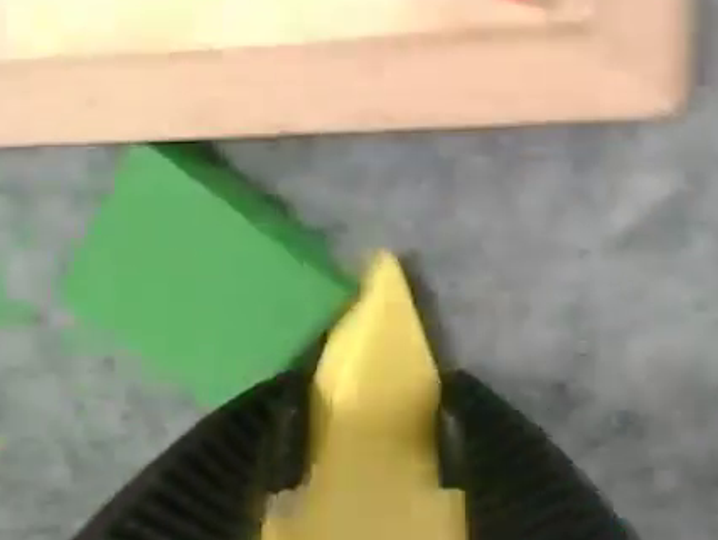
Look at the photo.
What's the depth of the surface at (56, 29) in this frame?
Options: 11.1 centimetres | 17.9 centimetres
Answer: 11.1 centimetres
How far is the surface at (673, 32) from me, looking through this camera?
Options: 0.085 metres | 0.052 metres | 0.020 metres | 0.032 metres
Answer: 0.085 metres
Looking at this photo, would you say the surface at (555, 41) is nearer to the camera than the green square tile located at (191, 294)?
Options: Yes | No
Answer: Yes
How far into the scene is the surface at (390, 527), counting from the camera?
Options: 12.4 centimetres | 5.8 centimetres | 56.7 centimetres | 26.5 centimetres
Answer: 12.4 centimetres
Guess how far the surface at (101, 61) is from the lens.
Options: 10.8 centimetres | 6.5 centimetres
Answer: 10.8 centimetres
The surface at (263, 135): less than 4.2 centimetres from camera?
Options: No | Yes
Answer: No
